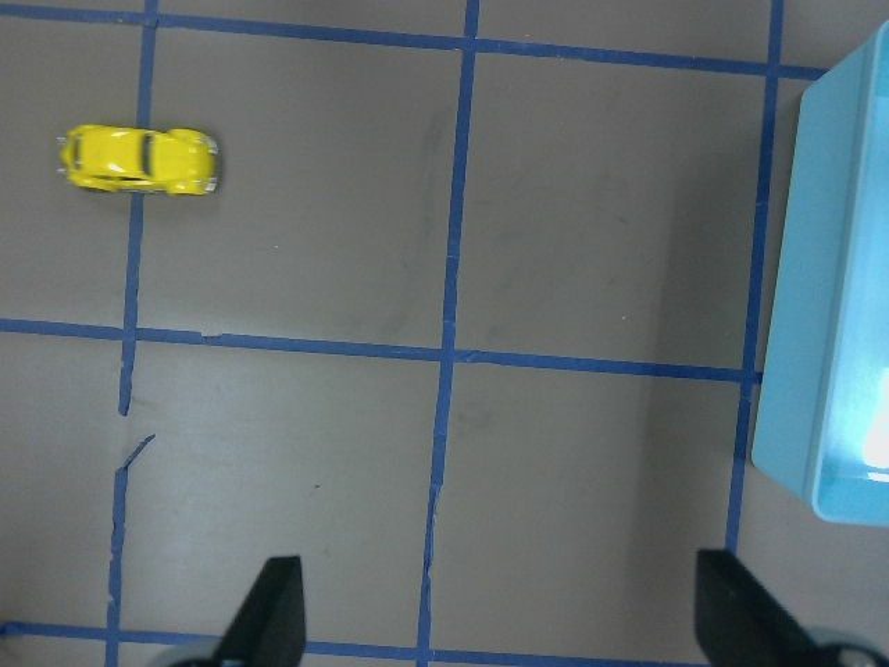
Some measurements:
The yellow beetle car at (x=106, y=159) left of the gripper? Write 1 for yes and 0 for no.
1
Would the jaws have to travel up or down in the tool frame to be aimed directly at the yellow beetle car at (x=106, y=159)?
Move up.
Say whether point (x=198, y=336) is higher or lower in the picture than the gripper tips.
In the picture, point (x=198, y=336) appears higher than the gripper tips.
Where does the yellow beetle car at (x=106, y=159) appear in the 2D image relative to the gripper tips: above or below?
In the 2D image, the yellow beetle car at (x=106, y=159) is above the gripper tips.
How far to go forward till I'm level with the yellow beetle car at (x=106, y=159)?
0.330 m or so.
